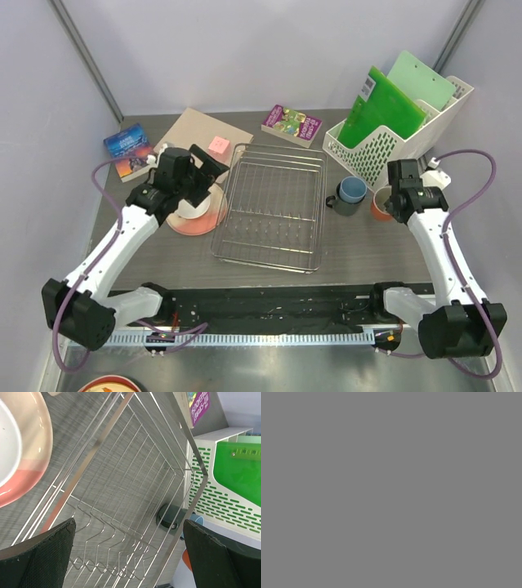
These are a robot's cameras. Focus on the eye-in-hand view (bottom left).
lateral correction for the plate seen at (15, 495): left
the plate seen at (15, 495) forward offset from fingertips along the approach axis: 83 mm
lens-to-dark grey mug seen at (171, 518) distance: 478 mm
